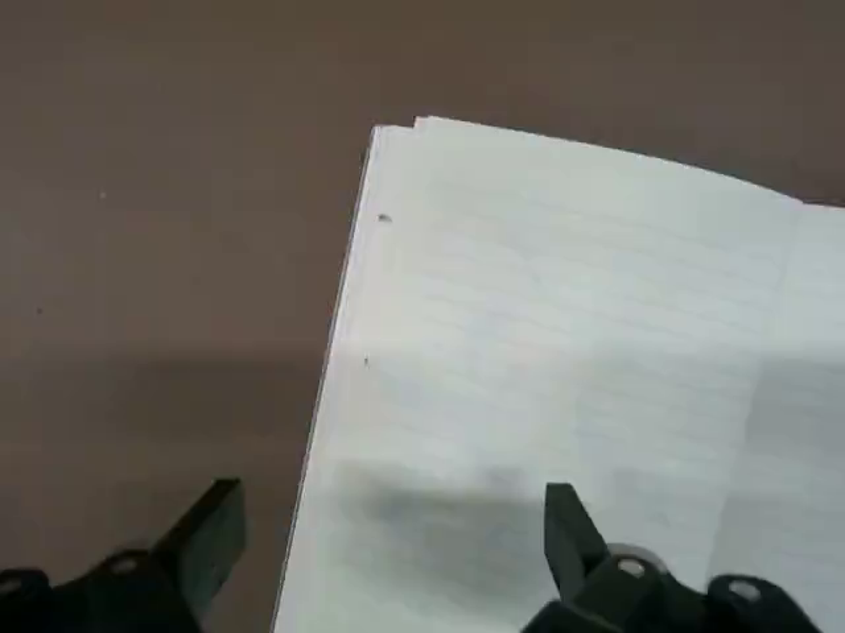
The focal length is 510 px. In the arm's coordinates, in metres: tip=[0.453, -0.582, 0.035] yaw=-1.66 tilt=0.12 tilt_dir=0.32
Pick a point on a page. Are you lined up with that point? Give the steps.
Page: pixel (782, 534)
Going straight down, the gripper lands at: (408, 458)
Gap right in the image ≈ 0.132 m
Gap up in the image ≈ -0.023 m
Image right, in the arm's axes = (cos(yaw), sin(yaw)) = (cos(-1.66), sin(-1.66)) = (-0.089, -0.996)
Image up, in the arm's axes = (-sin(yaw), cos(yaw)) = (0.996, -0.089)
Move = gap right × image right + gap up × image up = 0.132 × (-0.089, -0.996) + (-0.023) × (0.996, -0.089) = (-0.035, -0.129) m
New position = tip + move = (0.453, -0.582) + (-0.035, -0.129) = (0.418, -0.711) m
Length of the move = √((-0.035)² + (-0.129)²) = 0.134 m
Lined up (within 0.02 m)? 0.134 ≥ 0.02, so no
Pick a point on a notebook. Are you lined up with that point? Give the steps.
Notebook: pixel (611, 322)
Going straight down, the gripper lands at: (408, 458)
Gap right in the image ≈ 0.073 m
Gap up in the image ≈ 0.051 m
Image right, in the arm's axes = (cos(yaw), sin(yaw)) = (cos(-1.66), sin(-1.66)) = (-0.089, -0.996)
Image up, in the arm's axes = (-sin(yaw), cos(yaw)) = (0.996, -0.089)
Move = gap right × image right + gap up × image up = 0.073 × (-0.089, -0.996) + 0.051 × (0.996, -0.089) = (0.044, -0.077) m
New position = tip + move = (0.453, -0.582) + (0.044, -0.077) = (0.497, -0.659) m
Length of the move = √(0.044² + (-0.077)²) = 0.089 m
Lined up (within 0.02 m)? 0.089 ≥ 0.02, so no
